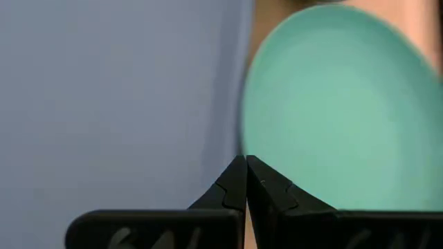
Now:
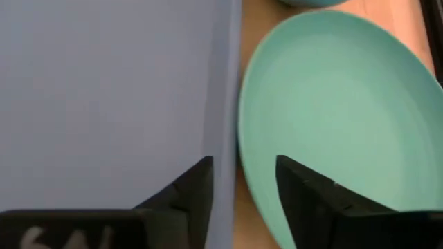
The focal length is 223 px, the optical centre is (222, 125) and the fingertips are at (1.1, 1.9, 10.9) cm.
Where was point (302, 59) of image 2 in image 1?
[307, 57]
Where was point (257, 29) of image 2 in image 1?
[268, 19]
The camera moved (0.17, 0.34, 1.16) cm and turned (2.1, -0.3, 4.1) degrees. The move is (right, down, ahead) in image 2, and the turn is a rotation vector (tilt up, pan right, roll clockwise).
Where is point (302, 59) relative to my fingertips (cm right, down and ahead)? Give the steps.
In image 1: (307, 57)
Lens distortion: small
With the camera's turn undone = (307, 57) rotated by (-2.1, 0.3, -4.1) degrees = (303, 60)
Shift in x = 303 - 302 = 1 px, too small to triangulate
Depth by eye: about 22.0 cm
Right of the camera = (x - centre x) * depth / focal length = (302 - 222) * 22.0 / 223 = 7.9 cm
Down from the camera = (y - centre y) * depth / focal length = (59 - 125) * 22.0 / 223 = -6.5 cm
Offset = (right, down, depth) - fingertips = (7.9, -6.5, 22.0) - (1.1, 1.9, 10.9) = (6.8, -8.4, 11.1) cm
Is that point where the fingertips would close? no
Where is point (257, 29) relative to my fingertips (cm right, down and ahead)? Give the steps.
In image 1: (268, 19)
Lens distortion: small
With the camera's turn undone = (268, 19) rotated by (-2.1, 0.3, -4.1) degrees = (261, 26)
Shift in x = 261 - 257 = 4 px, too small to triangulate
Depth by eye: about 22.0 cm
Right of the camera = (x - centre x) * depth / focal length = (257 - 222) * 22.0 / 223 = 3.5 cm
Down from the camera = (y - centre y) * depth / focal length = (29 - 125) * 22.0 / 223 = -9.5 cm
Offset = (right, down, depth) - fingertips = (3.5, -9.5, 22.0) - (1.1, 1.9, 10.9) = (2.4, -11.4, 11.1) cm
Is that point where the fingertips would close? no
